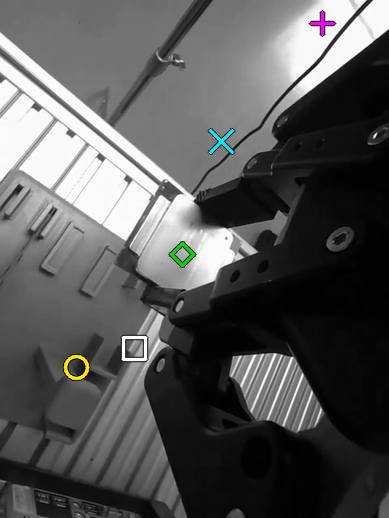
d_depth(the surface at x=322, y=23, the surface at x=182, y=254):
178.9 centimetres
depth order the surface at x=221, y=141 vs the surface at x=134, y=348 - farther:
the surface at x=221, y=141
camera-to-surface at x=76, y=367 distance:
34.8 centimetres
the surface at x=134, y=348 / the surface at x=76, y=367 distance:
7.0 centimetres
